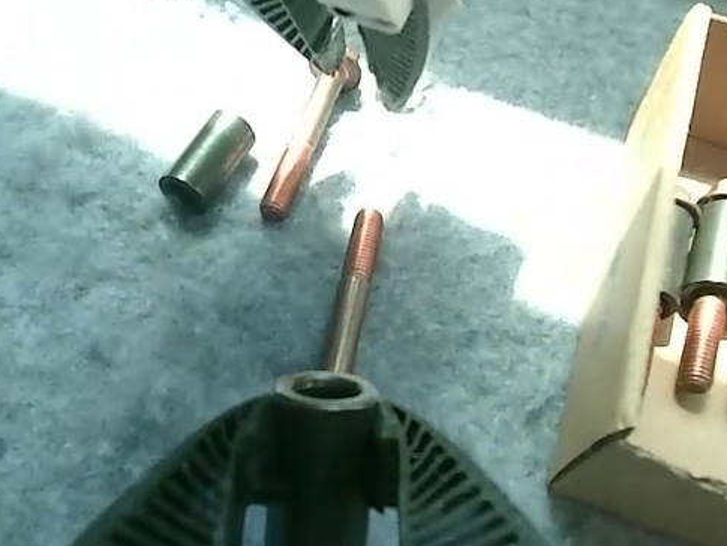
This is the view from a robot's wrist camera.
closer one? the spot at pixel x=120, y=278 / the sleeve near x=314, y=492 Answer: the sleeve near x=314, y=492
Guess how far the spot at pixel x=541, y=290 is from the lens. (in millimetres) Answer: roughly 218 millimetres
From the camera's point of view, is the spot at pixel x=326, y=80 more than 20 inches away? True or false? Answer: false
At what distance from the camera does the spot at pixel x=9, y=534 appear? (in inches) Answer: roughly 7 inches
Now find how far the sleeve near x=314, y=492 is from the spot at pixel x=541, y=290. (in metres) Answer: roughly 0.13 metres
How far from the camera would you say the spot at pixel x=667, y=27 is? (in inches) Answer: roughly 11 inches
